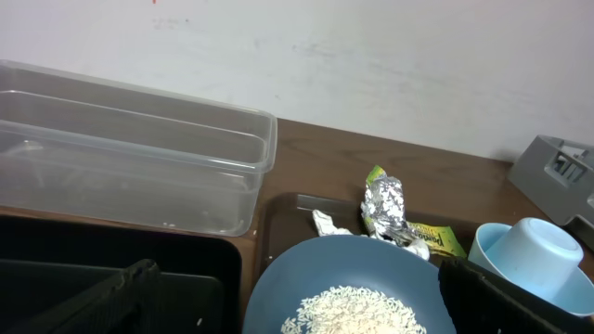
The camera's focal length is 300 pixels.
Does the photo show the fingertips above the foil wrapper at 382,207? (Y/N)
N
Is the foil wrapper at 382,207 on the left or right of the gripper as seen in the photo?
Right
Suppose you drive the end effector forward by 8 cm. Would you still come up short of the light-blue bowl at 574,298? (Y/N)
Y
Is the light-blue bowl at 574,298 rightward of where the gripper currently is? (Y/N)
Y
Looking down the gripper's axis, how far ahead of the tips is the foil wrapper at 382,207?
Approximately 23.6 cm
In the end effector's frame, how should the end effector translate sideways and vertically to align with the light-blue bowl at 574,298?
28.1 cm right; 18.2 cm down
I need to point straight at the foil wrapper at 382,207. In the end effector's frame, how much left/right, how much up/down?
10.1 cm right; 13.1 cm down
